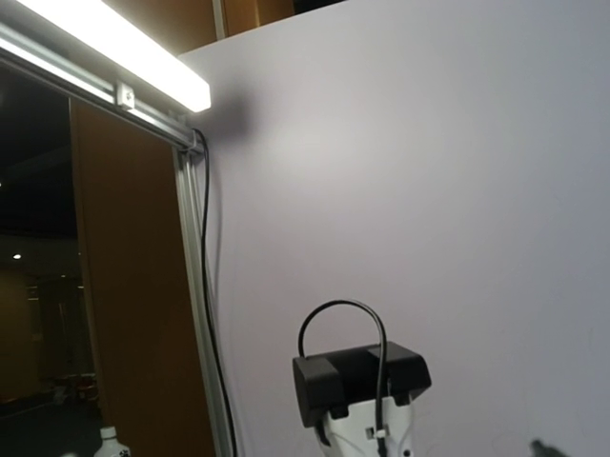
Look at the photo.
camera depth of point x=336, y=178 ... 80.5 cm
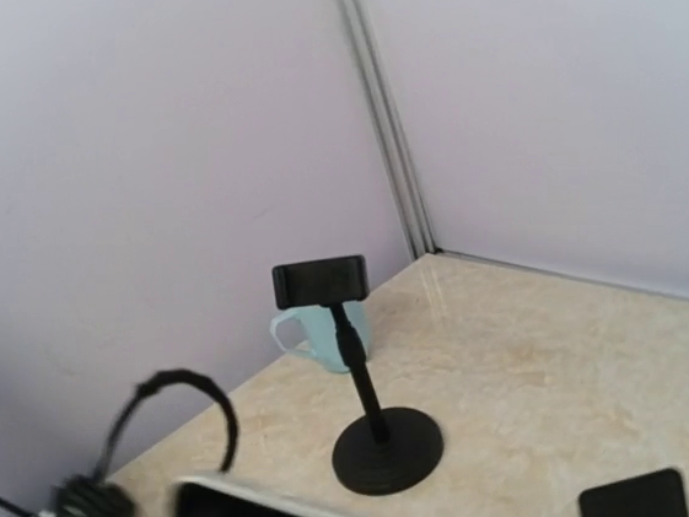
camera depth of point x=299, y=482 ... 61.2 cm
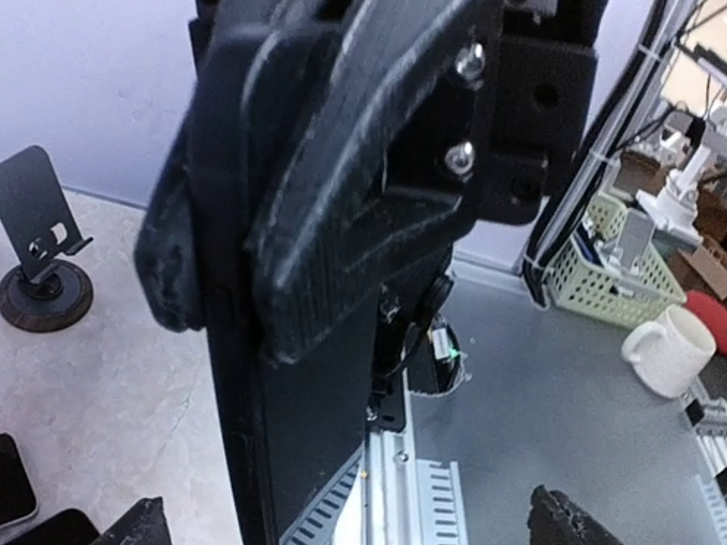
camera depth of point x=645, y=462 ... 49.9 cm
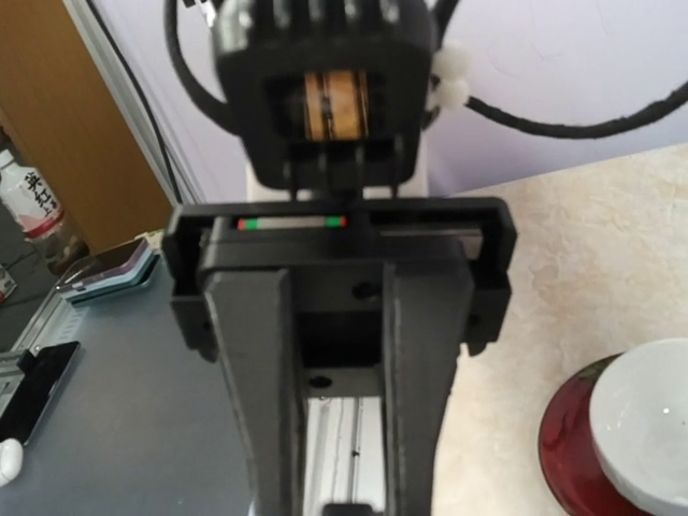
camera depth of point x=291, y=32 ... 7.5 cm
